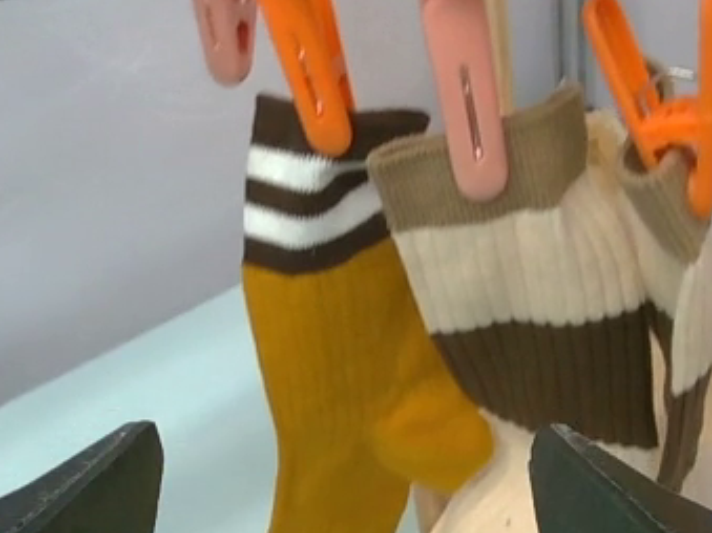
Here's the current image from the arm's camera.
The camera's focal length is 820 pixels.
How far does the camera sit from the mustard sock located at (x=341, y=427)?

33.8 cm.

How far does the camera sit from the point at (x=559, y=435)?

13.3 cm.

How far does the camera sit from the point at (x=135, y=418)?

63.9 cm.

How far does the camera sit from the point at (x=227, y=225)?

77.6 cm.

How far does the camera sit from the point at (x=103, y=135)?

67.9 cm.

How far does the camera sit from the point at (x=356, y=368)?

31.9 cm.

